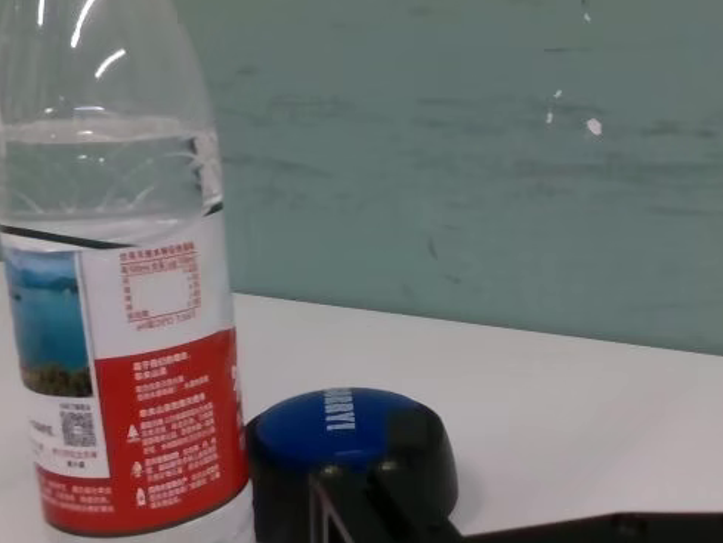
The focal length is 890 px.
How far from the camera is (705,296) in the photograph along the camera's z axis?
48.4 centimetres

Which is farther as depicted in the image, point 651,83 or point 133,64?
point 651,83

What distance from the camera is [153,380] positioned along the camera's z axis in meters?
0.25

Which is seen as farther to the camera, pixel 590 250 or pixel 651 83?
pixel 590 250

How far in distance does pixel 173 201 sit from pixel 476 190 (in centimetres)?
32.3

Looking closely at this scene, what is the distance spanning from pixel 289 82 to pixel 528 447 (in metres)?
0.32

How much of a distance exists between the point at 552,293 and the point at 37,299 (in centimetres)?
35.3

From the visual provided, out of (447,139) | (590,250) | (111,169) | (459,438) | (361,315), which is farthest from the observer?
(361,315)

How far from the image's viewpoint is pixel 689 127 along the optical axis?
46.9 centimetres

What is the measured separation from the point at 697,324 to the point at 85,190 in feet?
1.19

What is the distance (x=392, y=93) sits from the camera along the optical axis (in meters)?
0.56

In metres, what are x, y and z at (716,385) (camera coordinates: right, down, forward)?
(0.177, 0.057, 0.443)

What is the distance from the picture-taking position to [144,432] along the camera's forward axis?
252 mm

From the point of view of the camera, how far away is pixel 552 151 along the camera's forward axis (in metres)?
0.51

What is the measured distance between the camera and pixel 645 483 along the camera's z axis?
35.0 cm

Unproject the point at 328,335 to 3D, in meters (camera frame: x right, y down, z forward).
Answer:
(-0.020, 0.040, 0.561)

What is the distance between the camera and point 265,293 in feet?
2.18

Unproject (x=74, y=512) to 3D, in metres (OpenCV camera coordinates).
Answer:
(-0.082, 0.069, 0.259)

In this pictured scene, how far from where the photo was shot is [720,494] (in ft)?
1.11

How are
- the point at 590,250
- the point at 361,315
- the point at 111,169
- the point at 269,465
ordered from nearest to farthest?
the point at 111,169 → the point at 269,465 → the point at 590,250 → the point at 361,315

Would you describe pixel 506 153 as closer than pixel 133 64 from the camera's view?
No

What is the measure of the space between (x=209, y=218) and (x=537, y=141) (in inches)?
11.90

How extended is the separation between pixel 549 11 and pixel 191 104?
300mm
